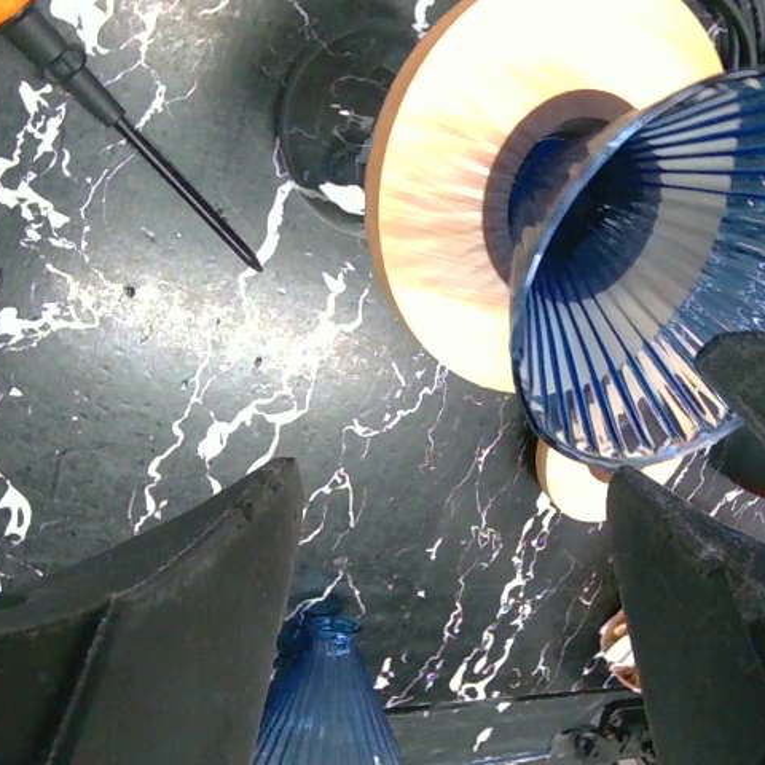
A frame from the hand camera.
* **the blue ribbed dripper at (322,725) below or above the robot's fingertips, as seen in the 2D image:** below
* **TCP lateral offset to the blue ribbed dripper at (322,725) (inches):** 2.9 to the left
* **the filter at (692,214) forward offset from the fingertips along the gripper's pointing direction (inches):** 3.0
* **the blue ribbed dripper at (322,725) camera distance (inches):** 14.7
